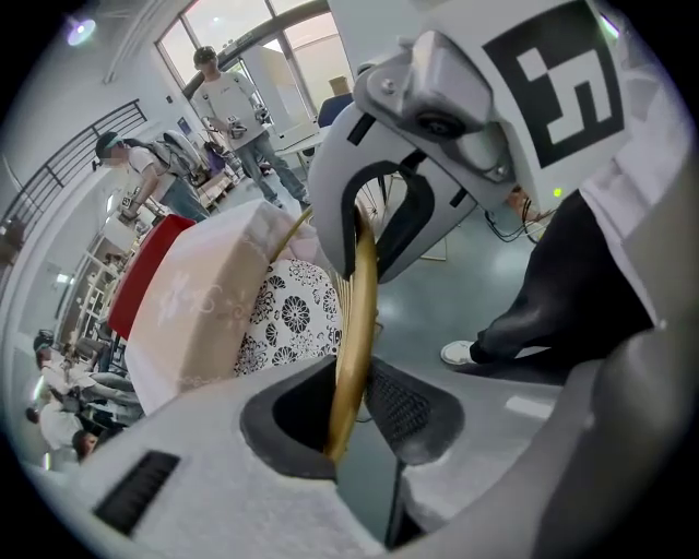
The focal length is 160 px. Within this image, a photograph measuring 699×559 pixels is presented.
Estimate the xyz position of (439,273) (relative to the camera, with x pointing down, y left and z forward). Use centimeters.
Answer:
(-1.3, -50.2, 85.7)

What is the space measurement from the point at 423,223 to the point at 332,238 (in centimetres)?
5.8

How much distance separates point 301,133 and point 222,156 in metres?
3.732

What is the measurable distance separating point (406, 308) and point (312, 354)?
0.602m

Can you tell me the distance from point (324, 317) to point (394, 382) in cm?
31.4

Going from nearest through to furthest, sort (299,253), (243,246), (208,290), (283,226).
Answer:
(208,290) → (243,246) → (283,226) → (299,253)

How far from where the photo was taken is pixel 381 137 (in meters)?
0.062

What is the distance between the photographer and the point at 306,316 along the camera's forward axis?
391mm

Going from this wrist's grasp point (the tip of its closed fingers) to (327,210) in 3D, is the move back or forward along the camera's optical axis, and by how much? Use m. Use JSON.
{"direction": "back", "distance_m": 0.020}

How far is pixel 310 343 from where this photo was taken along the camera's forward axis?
1.159ft

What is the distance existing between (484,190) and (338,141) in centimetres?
8.2

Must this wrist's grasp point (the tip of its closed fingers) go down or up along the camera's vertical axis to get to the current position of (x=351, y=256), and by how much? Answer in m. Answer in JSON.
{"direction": "up", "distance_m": 0.067}

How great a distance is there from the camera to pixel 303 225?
0.487 meters

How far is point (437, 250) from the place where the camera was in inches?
36.55

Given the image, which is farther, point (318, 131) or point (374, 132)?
point (318, 131)

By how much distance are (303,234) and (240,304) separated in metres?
0.285

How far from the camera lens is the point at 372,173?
0.250 ft

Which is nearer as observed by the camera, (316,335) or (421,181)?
(421,181)

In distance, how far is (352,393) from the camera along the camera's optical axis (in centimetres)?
8.1

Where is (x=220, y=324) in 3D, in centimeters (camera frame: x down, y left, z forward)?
(9.8, 25.8, 27.2)

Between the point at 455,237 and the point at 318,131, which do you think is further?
the point at 455,237

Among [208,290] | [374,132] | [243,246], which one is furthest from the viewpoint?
[243,246]

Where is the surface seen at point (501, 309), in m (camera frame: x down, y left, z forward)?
(0.173, -0.778, 0.661)

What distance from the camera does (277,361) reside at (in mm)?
347

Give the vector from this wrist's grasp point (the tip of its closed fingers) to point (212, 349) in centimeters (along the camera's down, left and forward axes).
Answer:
(9.0, 27.4, 13.9)

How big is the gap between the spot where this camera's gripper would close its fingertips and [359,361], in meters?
0.020

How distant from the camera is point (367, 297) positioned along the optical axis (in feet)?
0.352
